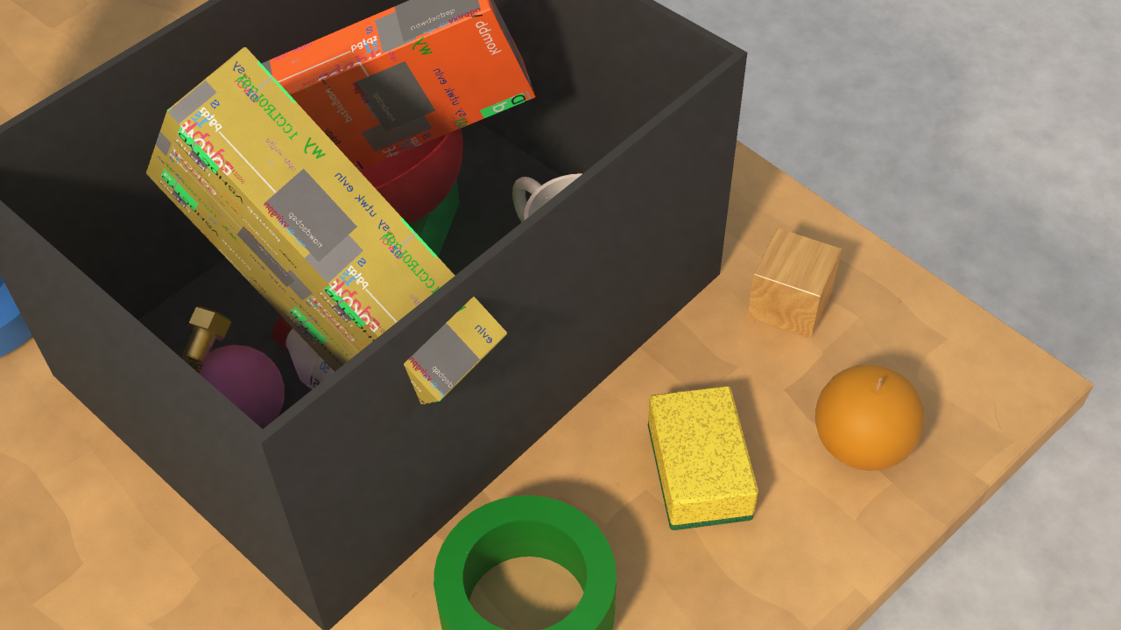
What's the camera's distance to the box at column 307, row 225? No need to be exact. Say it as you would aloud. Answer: Seventy-three centimetres
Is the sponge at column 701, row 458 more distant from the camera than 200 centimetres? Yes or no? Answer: No
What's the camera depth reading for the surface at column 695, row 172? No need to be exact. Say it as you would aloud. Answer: Ninety centimetres
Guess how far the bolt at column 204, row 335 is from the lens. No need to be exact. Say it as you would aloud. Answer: Ninety centimetres
